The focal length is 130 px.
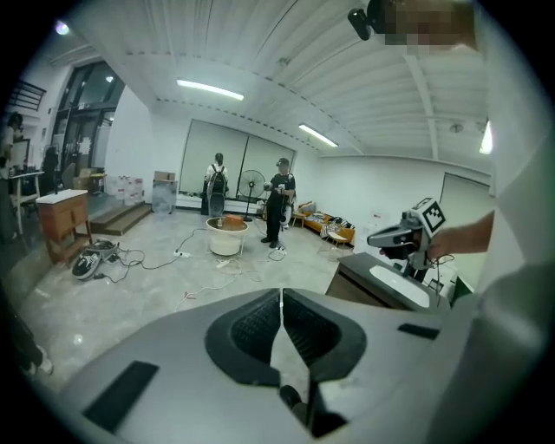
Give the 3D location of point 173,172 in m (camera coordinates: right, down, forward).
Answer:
(-2.988, -1.391, 2.873)

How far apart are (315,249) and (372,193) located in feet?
7.135

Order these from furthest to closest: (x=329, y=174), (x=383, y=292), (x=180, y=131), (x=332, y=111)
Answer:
(x=329, y=174)
(x=180, y=131)
(x=332, y=111)
(x=383, y=292)

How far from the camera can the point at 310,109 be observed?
7.055 ft

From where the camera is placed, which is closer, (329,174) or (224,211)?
(224,211)

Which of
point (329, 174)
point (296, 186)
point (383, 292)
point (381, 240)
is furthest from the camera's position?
point (296, 186)

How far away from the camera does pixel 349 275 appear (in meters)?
0.725

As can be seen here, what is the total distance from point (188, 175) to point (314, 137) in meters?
3.936

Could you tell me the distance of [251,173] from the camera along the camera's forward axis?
11.011 feet

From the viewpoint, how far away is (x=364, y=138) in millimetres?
2564

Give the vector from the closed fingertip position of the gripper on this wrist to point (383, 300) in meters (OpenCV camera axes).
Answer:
(0.540, 0.365, 0.413)

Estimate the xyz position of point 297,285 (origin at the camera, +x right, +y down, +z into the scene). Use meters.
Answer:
(0.208, 0.820, 1.570)

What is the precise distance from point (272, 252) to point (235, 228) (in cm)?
81.8

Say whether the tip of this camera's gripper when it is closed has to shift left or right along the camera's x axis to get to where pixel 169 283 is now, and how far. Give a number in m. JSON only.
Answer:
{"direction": "left", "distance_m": 1.150}

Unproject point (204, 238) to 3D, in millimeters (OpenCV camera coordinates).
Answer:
(-1365, 284, 2119)

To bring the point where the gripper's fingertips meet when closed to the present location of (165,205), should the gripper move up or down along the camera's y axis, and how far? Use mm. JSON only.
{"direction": "up", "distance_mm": 474}

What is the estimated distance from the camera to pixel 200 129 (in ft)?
9.519

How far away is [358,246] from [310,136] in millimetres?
3481

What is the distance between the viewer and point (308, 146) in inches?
172.14

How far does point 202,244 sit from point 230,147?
3.063 metres

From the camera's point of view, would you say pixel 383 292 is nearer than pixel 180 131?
Yes

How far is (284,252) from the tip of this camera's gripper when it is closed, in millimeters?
2270

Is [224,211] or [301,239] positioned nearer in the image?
[301,239]

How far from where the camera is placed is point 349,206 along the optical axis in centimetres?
362.8

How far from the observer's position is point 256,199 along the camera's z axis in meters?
4.373

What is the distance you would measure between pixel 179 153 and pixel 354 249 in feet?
17.573

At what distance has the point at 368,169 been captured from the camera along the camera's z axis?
309.7cm
